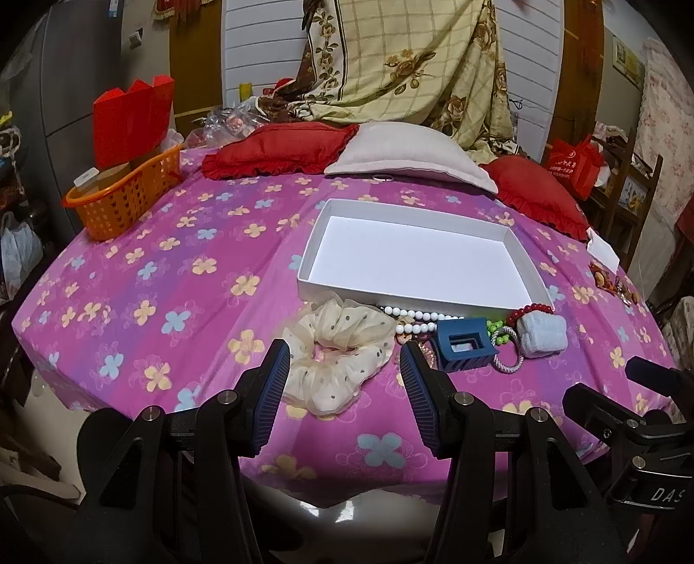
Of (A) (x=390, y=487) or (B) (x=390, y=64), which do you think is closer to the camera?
(A) (x=390, y=487)

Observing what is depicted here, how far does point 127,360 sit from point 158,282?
5.20 inches

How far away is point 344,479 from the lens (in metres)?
0.17

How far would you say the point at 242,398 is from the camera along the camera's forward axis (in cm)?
7.6

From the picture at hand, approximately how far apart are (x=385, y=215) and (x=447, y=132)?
0.88 m

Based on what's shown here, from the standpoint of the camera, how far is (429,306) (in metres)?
0.29

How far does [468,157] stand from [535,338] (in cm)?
52.2

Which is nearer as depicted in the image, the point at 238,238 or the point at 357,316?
the point at 357,316

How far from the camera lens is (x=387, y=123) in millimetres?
653

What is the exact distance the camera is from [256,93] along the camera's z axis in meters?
1.04

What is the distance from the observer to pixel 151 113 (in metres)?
0.36

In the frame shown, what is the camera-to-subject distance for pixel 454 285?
0.34 m

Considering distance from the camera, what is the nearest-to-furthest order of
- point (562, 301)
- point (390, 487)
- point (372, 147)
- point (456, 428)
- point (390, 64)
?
point (456, 428), point (390, 487), point (562, 301), point (372, 147), point (390, 64)

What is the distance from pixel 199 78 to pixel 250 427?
159.1cm

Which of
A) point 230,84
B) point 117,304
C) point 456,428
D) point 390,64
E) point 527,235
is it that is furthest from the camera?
point 230,84

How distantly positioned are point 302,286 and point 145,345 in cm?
20.7

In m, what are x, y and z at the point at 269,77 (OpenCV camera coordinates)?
(-0.360, -1.005, 0.983)

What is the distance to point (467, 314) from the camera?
28.8cm

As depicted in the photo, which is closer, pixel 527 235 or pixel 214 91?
pixel 527 235

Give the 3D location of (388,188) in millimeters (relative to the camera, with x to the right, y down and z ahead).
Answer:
(102, -213, 567)

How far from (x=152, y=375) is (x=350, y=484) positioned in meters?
0.22

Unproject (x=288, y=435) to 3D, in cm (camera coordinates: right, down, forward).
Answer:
(-4.7, 12.9, 19.9)

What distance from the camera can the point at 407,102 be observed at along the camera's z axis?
0.86 metres
